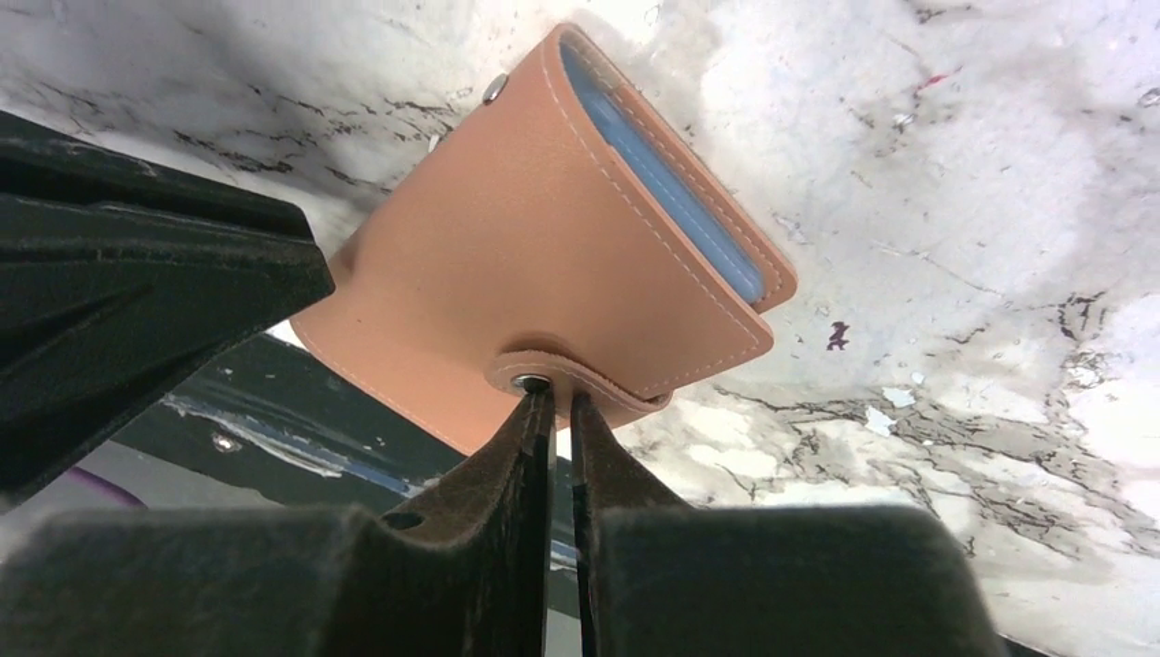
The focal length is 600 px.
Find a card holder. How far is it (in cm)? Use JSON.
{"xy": [561, 259], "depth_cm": 12.1}
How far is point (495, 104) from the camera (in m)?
0.106
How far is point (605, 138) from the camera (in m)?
0.106
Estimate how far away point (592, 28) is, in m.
0.105
